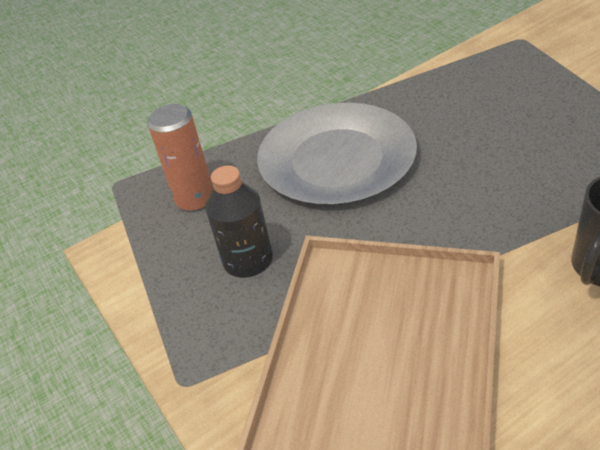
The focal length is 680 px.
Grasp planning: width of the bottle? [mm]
57 millimetres
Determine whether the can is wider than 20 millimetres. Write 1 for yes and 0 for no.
1
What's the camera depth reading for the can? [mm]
809 millimetres
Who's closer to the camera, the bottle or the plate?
The bottle
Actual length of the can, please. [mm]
138 millimetres
